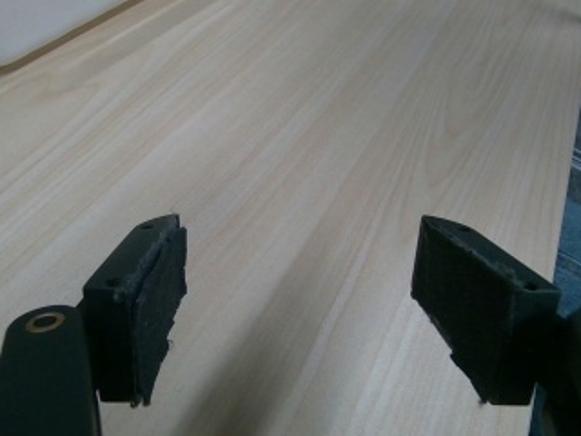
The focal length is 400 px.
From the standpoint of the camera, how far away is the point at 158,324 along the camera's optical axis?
0.080 meters

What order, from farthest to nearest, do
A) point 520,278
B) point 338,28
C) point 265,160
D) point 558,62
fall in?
point 558,62
point 338,28
point 265,160
point 520,278

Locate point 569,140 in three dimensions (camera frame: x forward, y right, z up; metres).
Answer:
(0.253, 0.171, 0.048)

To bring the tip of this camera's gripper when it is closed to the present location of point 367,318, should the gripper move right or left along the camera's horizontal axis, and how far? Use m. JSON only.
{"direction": "right", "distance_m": 0.029}

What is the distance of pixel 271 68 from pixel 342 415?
0.594 feet

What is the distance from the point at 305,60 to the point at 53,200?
16.0 centimetres

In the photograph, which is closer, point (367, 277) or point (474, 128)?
point (367, 277)

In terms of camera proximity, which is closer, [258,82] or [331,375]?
[331,375]

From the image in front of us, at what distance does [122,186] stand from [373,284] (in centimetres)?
11.6

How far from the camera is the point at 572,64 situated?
303mm

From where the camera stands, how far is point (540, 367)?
0.245ft

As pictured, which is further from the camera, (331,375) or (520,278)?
(331,375)

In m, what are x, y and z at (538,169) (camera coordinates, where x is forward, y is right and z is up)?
(0.233, 0.141, 0.027)

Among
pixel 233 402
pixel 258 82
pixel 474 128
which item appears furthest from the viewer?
pixel 474 128

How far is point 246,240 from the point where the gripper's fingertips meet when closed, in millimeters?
57

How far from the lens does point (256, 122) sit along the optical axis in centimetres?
20.3

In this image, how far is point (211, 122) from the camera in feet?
0.644

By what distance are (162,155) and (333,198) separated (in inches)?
3.24

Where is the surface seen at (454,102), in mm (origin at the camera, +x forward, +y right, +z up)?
(248, 101, 71)

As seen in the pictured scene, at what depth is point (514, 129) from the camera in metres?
0.247

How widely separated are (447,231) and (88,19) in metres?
0.213

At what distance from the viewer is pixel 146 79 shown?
0.201 m

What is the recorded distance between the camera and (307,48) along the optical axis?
0.801ft

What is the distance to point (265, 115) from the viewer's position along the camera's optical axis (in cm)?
20.7

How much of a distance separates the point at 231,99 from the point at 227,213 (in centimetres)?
7.1

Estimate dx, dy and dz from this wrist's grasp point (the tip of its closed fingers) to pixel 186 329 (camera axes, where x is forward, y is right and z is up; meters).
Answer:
(0.029, -0.041, -0.034)

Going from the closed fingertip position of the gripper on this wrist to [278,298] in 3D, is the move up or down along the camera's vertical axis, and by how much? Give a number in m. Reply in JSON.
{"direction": "down", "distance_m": 0.025}
